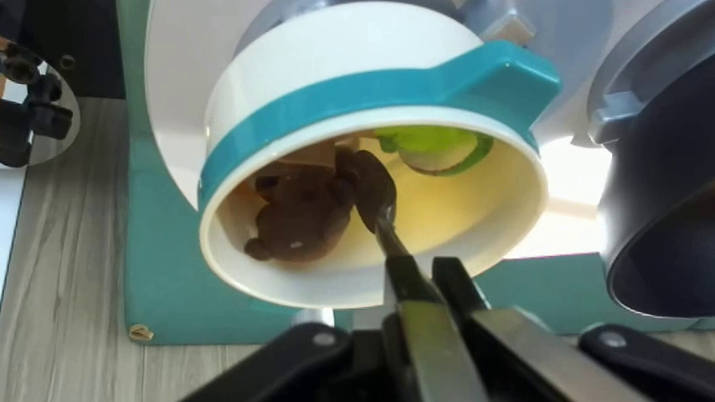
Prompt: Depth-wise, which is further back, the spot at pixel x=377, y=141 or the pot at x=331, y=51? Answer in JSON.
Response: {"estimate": "spot at pixel x=377, y=141"}

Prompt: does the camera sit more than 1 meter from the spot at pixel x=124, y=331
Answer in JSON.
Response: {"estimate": true}

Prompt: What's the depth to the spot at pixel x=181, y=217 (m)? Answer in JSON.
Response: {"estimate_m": 1.281}

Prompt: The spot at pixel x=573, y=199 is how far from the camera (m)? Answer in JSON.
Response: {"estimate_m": 0.386}

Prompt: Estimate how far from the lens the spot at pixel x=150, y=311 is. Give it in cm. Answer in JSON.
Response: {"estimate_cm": 125.3}

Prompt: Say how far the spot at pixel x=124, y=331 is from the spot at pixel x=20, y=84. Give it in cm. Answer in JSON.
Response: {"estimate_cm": 58.2}

